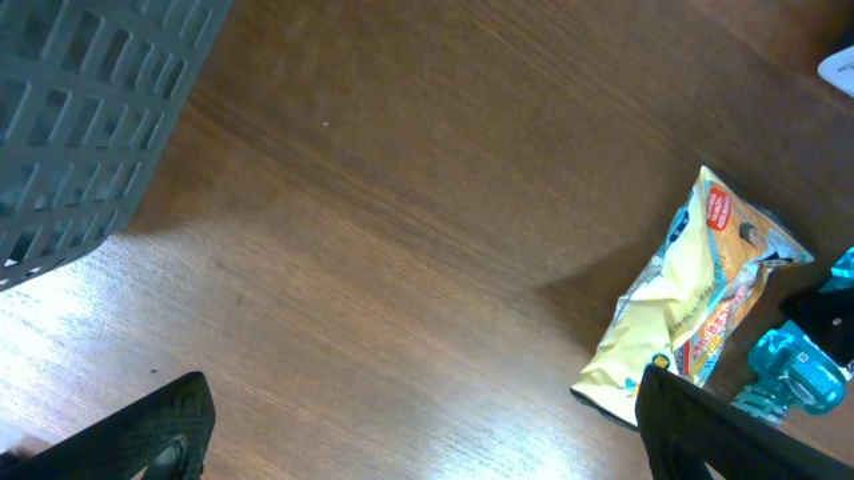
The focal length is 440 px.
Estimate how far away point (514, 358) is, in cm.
36.4
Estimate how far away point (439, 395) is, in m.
0.366
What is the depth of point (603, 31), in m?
0.334
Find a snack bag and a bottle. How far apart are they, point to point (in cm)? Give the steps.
Snack bag: at (694, 300), depth ~ 31.9 cm
Bottle: at (793, 374), depth ~ 33.8 cm
Gap across the image ~ 10.9 cm
Depth gap = 33.8 - 31.9 = 1.9 cm
Straight-line distance = sqrt(gap across the image**2 + depth gap**2) = sqrt(10.9**2 + 1.9**2) = 11.1 cm
